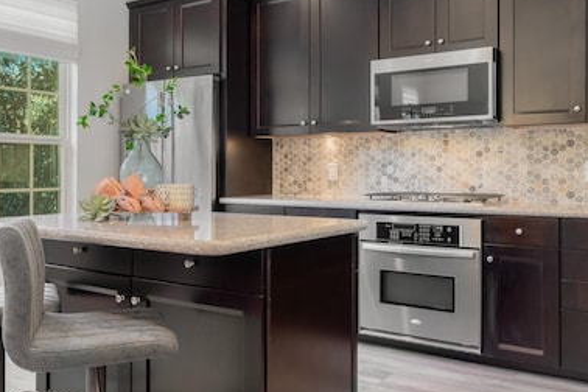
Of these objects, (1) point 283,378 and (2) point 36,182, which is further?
(2) point 36,182

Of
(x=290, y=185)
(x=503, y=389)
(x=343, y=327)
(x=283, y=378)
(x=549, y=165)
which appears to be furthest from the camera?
(x=290, y=185)

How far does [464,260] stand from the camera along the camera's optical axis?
345cm

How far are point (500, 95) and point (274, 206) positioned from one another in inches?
62.8

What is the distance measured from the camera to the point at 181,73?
4.71 metres

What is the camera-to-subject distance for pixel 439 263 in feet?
11.6

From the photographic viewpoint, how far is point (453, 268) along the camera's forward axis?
349 centimetres

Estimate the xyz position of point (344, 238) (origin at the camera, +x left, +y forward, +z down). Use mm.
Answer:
(-197, 2406, 166)

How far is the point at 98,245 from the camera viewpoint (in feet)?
6.93

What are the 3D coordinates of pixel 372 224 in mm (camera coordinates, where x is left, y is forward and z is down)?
(-476, 3742, 173)

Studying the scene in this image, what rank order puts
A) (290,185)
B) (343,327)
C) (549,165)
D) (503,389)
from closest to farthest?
(343,327), (503,389), (549,165), (290,185)

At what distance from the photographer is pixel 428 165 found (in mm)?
4213

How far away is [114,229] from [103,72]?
3.03 meters

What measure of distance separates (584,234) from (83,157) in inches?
137

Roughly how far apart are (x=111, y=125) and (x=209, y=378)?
3342mm

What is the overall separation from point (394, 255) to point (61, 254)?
6.56ft

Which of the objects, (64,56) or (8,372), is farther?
(64,56)

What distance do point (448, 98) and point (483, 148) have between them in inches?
19.7

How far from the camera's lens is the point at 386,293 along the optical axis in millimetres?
3735

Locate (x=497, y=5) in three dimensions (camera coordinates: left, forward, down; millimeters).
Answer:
(-1187, 3571, -1119)

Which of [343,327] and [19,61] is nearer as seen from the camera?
[343,327]

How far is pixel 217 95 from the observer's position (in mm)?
4454

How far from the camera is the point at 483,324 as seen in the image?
3439 millimetres
